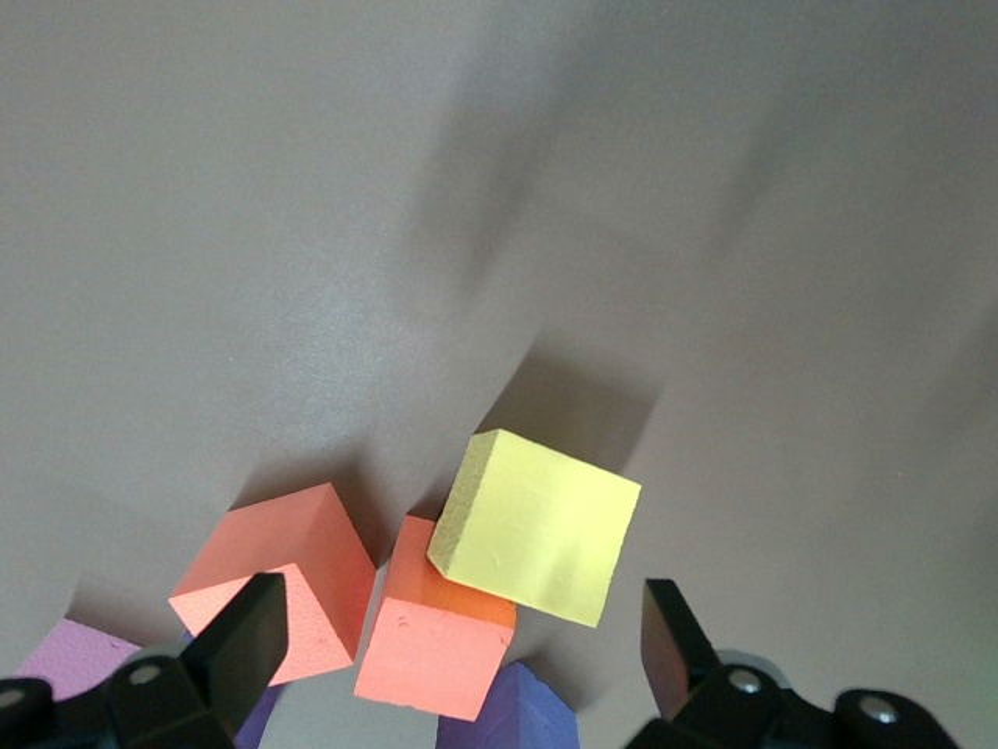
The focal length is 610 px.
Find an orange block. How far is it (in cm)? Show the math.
Location: (437, 640)
Opposite edges: (379, 604), (511, 641)
Size in pixels = sqrt((511 - 379)^2 + (641 - 604)^2) = 137 px
Actual size: about 6.0 cm
Depth = focal length * actual size / size in pixels = 610 * 6.0 / 137 = 26.7 cm
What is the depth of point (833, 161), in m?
0.25
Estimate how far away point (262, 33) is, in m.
0.23
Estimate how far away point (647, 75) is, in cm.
23.6
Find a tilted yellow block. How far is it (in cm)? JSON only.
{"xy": [538, 529], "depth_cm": 23.5}
